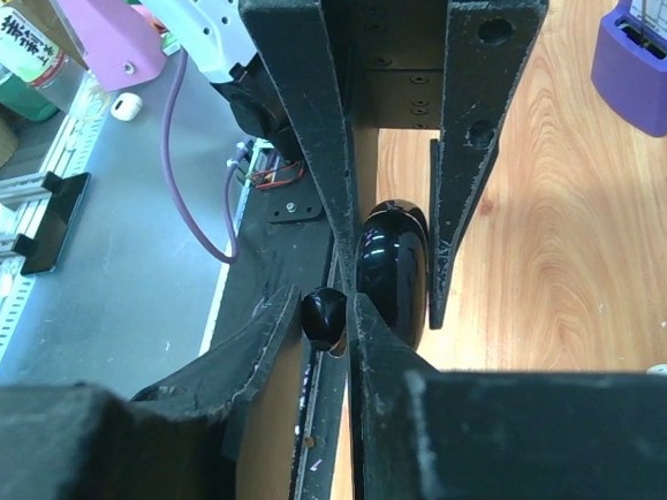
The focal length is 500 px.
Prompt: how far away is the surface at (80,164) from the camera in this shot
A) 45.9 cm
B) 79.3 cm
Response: B

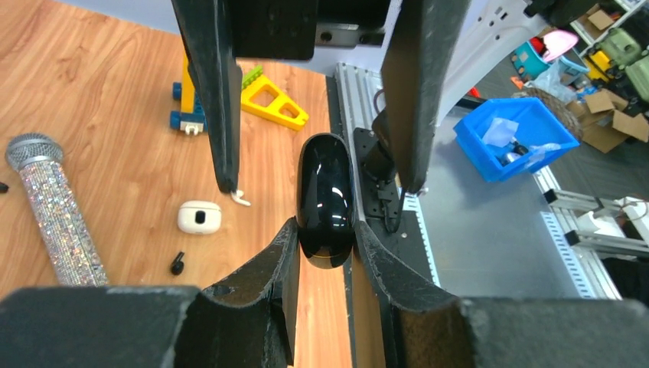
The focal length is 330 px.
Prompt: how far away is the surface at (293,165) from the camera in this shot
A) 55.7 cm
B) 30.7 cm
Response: A

